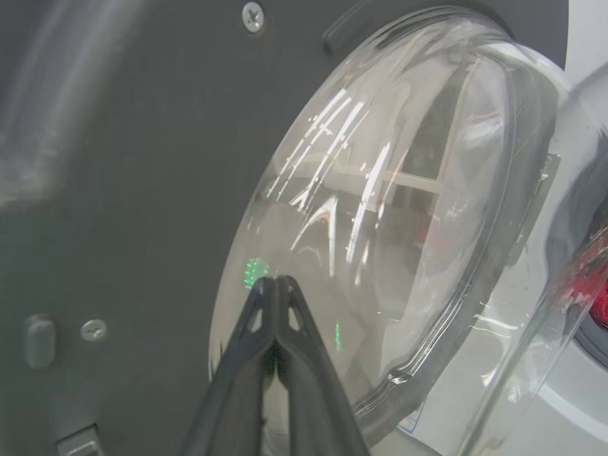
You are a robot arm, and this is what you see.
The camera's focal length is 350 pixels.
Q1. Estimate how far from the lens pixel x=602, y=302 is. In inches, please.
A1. It's 18.0 in away.

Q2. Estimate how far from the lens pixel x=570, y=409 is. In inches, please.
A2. It's 18.1 in away.

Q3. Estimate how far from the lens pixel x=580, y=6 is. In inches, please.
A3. It's 12.9 in away.

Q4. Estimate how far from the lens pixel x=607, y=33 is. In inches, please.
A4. It's 13.0 in away.

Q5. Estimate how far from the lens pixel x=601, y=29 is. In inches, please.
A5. It's 13.0 in away.

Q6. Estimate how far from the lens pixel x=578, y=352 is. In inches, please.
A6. It's 17.4 in away.

